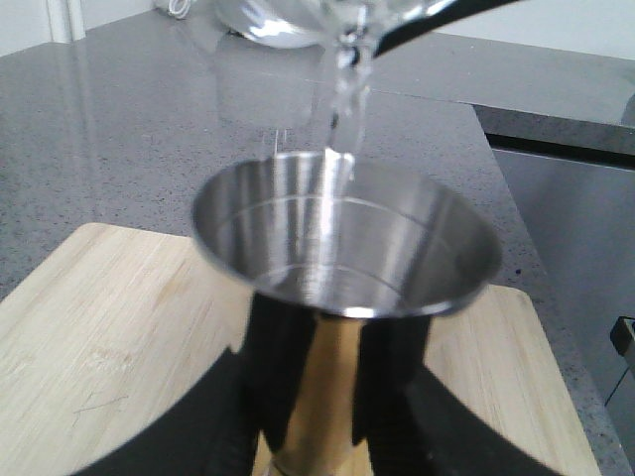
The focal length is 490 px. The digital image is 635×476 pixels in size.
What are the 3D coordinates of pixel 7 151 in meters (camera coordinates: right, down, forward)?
(-0.265, -0.057, 0.422)

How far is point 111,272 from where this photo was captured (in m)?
0.274

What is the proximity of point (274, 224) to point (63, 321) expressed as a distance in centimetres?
19.5

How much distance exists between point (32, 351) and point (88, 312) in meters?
0.031

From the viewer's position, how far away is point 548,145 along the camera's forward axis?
0.726 meters

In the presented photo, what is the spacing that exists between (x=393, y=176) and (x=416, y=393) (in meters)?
0.038

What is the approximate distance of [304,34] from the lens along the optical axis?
126 mm

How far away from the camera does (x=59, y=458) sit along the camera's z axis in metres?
0.182

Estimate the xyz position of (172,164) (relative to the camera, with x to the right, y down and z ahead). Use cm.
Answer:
(-13.0, -4.8, 43.8)

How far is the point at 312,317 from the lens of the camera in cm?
6.3

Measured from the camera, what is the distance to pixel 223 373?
88mm

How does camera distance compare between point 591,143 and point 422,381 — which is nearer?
point 422,381

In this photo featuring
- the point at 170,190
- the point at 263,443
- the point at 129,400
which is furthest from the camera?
the point at 170,190

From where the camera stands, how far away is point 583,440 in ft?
0.690

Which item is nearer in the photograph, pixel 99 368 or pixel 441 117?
pixel 99 368

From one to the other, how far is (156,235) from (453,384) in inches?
7.65

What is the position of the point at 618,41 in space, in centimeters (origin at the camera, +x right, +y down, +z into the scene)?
(69.0, -40.7, 113.3)

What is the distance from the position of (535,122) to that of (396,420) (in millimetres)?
705

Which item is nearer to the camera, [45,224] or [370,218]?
[370,218]

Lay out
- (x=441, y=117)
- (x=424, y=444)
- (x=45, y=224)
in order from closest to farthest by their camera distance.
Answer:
(x=424, y=444)
(x=45, y=224)
(x=441, y=117)

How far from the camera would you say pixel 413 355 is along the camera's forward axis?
7.5 centimetres

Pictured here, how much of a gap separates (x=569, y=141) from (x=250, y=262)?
732 millimetres

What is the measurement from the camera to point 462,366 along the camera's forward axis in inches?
9.55
